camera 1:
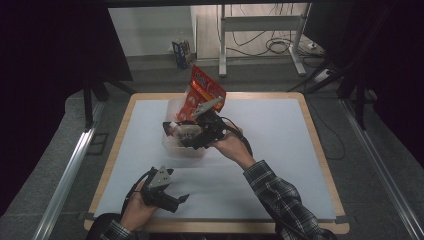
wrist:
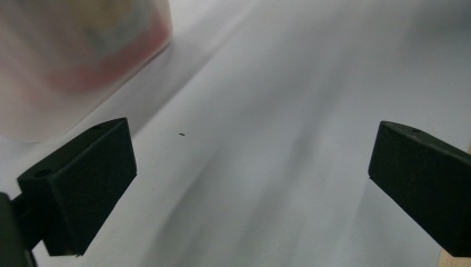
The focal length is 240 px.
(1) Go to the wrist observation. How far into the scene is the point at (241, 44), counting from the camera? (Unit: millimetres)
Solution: Relative to the camera, the point at (241, 44) sits at a depth of 190 mm.
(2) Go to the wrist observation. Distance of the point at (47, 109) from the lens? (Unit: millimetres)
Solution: The point at (47, 109) sits 134 mm from the camera.
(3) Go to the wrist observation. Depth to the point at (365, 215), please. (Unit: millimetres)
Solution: By my estimate, the point at (365, 215) is 121 mm from the camera.
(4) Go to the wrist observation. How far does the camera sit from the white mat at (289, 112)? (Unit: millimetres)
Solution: From the lens, the white mat at (289, 112) is about 155 mm away.
